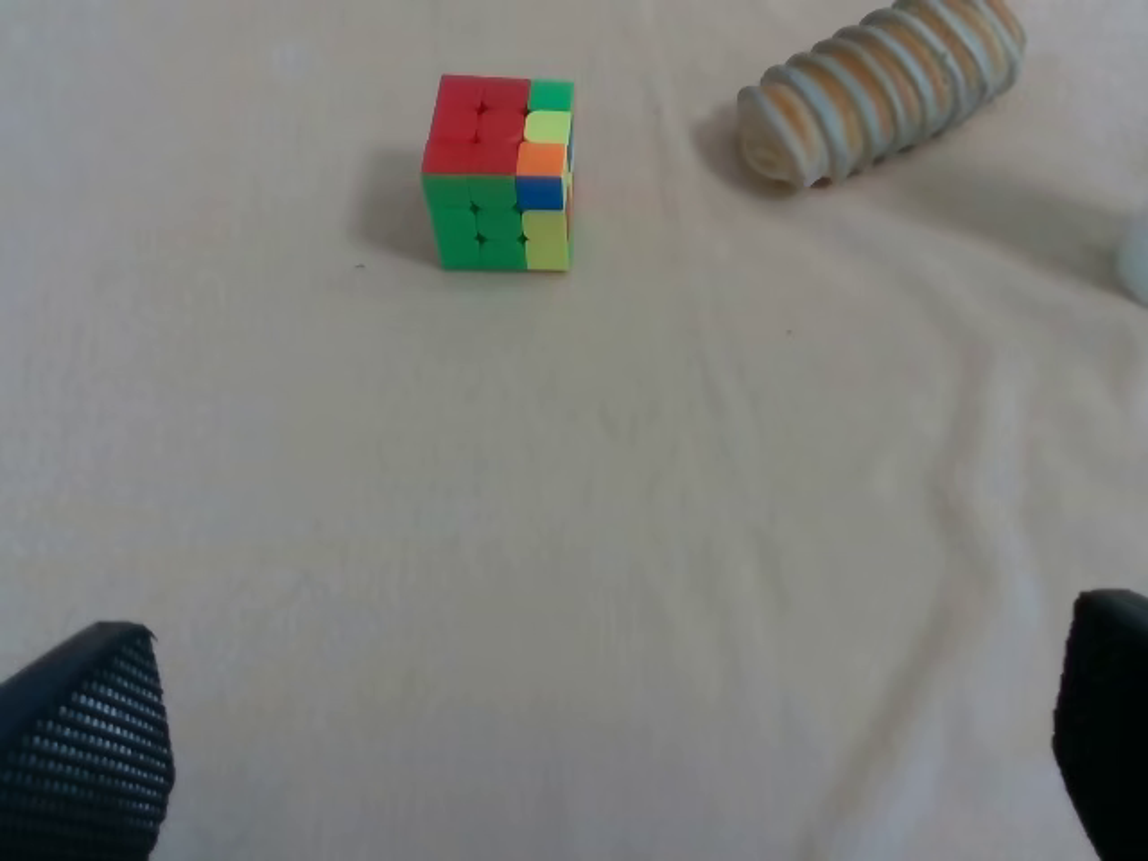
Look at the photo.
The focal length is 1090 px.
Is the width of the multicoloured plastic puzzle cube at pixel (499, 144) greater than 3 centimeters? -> Yes
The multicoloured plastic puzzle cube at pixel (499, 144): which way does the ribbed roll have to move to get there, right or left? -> Left
